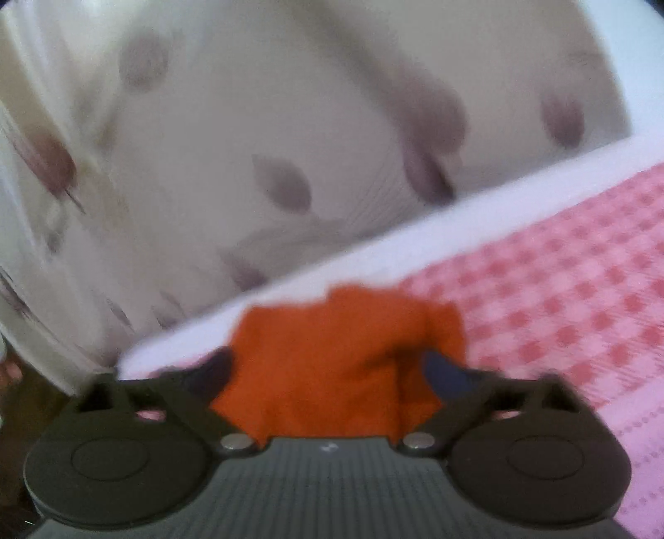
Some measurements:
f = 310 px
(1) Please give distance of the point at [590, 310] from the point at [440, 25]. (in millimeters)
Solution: 236mm
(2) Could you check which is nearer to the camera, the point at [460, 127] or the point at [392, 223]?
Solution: The point at [460, 127]
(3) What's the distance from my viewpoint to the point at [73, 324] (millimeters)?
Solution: 554mm
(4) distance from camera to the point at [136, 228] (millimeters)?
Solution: 388mm
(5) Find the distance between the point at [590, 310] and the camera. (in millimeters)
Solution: 133mm
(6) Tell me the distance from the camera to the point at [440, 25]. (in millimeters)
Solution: 176mm
